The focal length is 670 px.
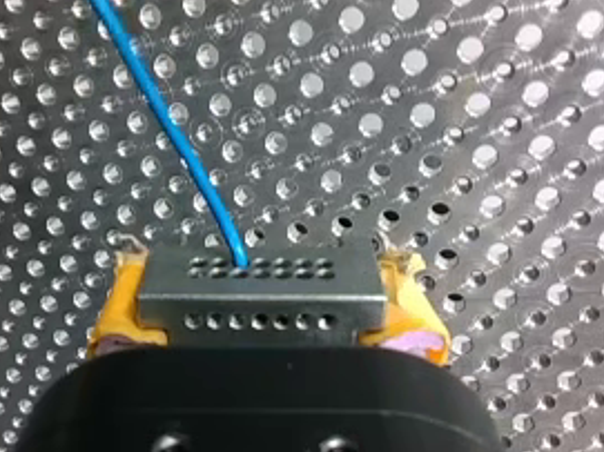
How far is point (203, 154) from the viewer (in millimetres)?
289

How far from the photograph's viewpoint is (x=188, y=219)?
300 mm

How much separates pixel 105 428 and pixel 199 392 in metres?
0.012

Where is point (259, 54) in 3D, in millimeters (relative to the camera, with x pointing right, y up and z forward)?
(-17, 68, 269)

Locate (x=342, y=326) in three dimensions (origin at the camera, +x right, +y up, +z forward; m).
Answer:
(0.007, -0.017, 0.111)

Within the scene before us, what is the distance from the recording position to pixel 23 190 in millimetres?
318

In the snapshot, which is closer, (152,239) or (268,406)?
(268,406)

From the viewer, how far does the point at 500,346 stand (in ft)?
0.940

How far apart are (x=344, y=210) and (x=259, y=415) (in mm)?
208

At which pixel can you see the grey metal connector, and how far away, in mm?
[257,266], 117 mm

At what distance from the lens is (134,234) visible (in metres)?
0.311

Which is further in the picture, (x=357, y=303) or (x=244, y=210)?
(x=244, y=210)

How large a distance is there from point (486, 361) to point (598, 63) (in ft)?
0.417

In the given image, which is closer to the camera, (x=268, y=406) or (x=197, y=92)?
(x=268, y=406)

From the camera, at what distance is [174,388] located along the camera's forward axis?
0.080 meters

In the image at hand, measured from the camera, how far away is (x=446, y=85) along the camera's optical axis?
0.257m

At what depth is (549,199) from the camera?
0.264 metres

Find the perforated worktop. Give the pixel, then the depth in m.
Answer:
(511, 130), 0.257 m
